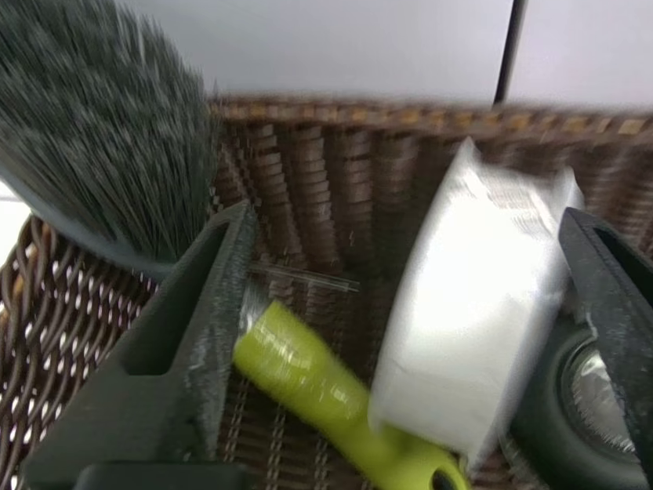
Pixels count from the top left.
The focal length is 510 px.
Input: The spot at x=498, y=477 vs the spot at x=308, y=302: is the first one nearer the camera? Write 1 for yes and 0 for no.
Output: 1
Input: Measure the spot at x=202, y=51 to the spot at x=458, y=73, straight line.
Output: 101 millimeters
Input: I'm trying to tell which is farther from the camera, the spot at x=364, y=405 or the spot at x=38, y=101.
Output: the spot at x=364, y=405
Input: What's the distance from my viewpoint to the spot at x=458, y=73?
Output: 186 millimeters
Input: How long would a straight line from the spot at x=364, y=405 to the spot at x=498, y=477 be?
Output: 68 millimeters
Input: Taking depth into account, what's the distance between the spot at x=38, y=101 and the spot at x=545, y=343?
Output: 177 millimeters
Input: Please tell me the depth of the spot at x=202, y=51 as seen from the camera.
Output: 204 millimeters
